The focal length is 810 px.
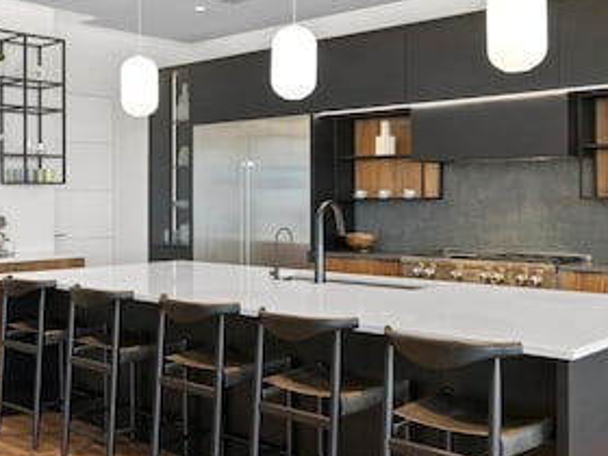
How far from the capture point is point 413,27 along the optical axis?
19.6 ft

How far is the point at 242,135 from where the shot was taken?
7.05 m

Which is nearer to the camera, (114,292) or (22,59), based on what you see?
(114,292)

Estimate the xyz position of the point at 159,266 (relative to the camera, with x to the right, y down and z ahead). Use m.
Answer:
(-0.88, 0.23, 4.90)

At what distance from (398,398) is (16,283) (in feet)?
6.99

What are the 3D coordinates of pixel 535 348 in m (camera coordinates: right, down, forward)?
(0.66, 0.34, 2.40)

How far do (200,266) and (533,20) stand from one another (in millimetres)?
2531

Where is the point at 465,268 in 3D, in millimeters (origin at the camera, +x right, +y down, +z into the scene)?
(1094, 270, 5651)

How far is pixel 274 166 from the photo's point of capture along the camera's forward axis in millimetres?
6794

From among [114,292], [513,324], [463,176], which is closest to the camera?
[513,324]

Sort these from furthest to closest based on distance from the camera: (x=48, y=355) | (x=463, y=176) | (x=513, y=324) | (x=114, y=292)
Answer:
(x=463, y=176), (x=48, y=355), (x=114, y=292), (x=513, y=324)

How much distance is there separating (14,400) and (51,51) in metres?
3.41

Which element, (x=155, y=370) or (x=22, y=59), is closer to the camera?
(x=155, y=370)

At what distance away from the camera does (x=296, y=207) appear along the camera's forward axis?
6.63 metres

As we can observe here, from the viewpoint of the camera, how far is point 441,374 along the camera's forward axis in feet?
9.63

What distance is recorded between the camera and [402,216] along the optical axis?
6690 millimetres

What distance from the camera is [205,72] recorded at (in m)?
7.38

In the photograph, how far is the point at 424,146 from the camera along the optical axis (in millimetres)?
6075

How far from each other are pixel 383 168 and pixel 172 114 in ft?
7.20

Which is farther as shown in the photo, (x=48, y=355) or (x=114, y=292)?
(x=48, y=355)

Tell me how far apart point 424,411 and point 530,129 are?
132 inches

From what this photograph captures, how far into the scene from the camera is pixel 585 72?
5173 mm

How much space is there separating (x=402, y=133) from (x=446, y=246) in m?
0.96
